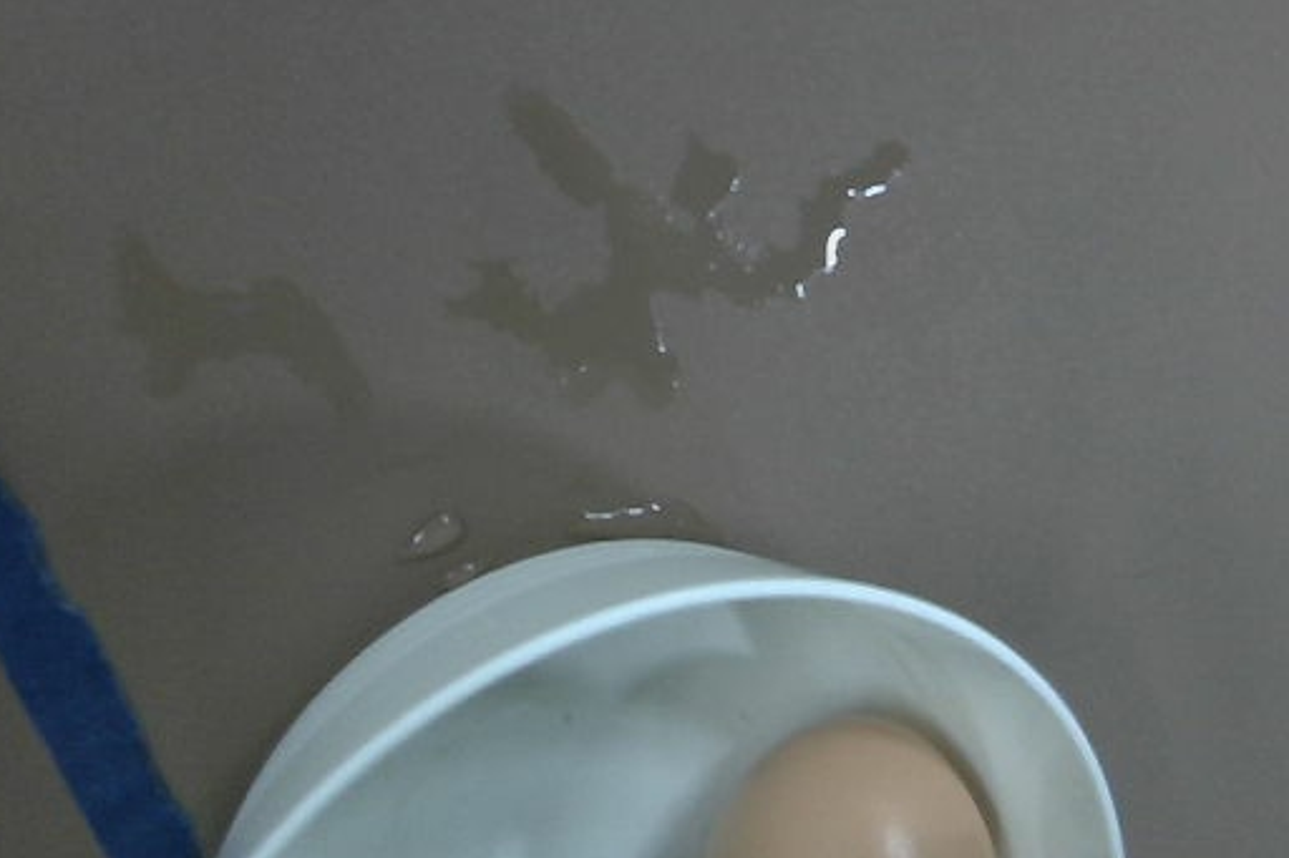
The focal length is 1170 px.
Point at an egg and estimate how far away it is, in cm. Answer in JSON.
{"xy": [857, 826], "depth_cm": 15.8}
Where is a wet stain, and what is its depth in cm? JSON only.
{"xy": [192, 328], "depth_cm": 13.9}
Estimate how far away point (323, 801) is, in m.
0.138
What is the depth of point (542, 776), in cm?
16.4
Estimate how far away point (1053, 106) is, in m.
0.187
